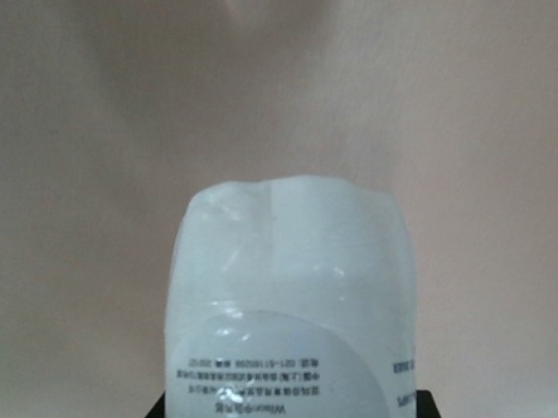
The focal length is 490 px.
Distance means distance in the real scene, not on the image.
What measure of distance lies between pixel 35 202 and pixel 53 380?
0.224 m

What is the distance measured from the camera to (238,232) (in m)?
0.124

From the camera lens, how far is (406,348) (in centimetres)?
12.5

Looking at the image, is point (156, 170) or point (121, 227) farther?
point (121, 227)

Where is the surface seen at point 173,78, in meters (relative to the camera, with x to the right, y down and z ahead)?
(-0.046, -0.058, 0.228)

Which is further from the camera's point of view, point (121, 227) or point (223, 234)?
point (121, 227)

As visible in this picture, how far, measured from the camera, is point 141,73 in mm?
227

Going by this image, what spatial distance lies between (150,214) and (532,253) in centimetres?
24.7

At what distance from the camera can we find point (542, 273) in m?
0.329

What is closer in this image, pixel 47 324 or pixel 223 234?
pixel 223 234

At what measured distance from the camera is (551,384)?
1.505 feet

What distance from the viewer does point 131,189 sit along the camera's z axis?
275 mm

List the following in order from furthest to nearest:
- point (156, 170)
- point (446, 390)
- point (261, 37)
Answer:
1. point (446, 390)
2. point (156, 170)
3. point (261, 37)

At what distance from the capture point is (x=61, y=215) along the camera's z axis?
0.950ft

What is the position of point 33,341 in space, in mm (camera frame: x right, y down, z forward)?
(-187, 103, 387)

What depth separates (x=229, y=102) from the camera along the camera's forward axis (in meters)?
0.236

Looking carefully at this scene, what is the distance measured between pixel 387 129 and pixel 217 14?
9.6cm

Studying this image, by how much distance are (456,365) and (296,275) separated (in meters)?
0.372

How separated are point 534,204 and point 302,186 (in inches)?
8.47

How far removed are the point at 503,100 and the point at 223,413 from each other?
198 millimetres

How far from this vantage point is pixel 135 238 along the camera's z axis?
0.996 feet

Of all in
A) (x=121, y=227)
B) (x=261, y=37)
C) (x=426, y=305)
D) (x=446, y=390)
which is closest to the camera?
(x=261, y=37)

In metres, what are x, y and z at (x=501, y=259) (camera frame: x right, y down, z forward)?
(0.153, 0.035, 0.319)
